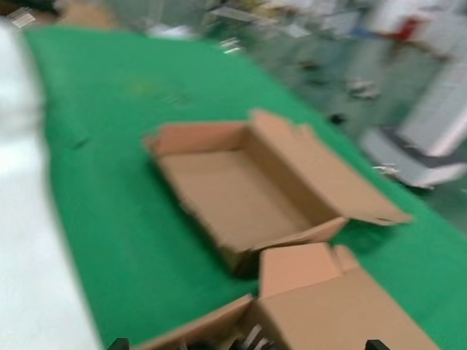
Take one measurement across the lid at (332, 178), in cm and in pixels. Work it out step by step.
Actual span: about 30.9 cm
Opposite edges: (255, 110), (386, 225)
Span in pixels = sqrt((386 - 255)^2 + (225 - 110)^2) = 174 px
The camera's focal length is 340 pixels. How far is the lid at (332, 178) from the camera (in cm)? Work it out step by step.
Distance = focal length * actual span / span in pixels = 340 * 30.9 / 174 = 60.4 cm
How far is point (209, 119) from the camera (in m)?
0.675
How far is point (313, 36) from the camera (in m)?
5.297
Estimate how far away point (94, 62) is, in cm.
71.0
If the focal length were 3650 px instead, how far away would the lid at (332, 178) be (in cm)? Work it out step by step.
Distance = focal length * actual span / span in pixels = 3650 * 30.9 / 174 = 648.2 cm
